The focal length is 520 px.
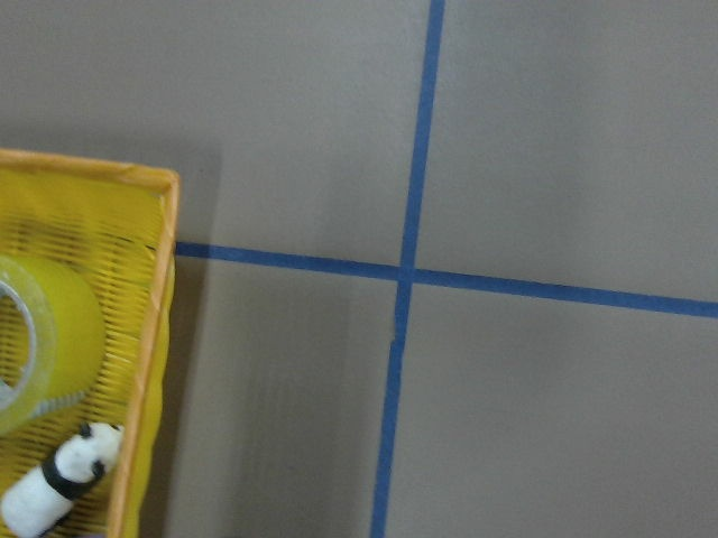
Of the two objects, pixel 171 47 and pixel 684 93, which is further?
pixel 171 47

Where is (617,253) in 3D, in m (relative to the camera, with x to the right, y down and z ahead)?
(0.172, -0.009, 0.347)

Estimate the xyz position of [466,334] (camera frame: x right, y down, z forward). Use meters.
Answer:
(0.072, 0.046, 0.352)

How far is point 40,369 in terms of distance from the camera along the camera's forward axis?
320 mm

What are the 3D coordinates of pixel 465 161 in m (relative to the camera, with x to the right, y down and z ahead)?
(0.073, -0.074, 0.362)

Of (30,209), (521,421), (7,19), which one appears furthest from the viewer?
(7,19)

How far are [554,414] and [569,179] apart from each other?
0.518ft

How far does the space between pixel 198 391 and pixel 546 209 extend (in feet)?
0.894

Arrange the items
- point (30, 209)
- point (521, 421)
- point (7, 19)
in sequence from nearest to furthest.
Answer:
1. point (521, 421)
2. point (30, 209)
3. point (7, 19)

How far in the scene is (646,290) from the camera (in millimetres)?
343

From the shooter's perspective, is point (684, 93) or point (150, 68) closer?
point (684, 93)

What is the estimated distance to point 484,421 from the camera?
34.5 cm

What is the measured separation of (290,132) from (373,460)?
236 millimetres

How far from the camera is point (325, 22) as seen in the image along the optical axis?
37.9 centimetres

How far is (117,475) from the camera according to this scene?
0.957ft

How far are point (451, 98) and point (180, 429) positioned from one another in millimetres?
301

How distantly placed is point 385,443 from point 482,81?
0.259m

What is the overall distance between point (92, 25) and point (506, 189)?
1.102 ft

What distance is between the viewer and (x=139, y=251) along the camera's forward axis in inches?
14.45

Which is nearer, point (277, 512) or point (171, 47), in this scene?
point (277, 512)

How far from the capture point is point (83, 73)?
1.292ft

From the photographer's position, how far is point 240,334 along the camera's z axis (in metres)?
0.364

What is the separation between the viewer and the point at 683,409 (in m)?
0.335
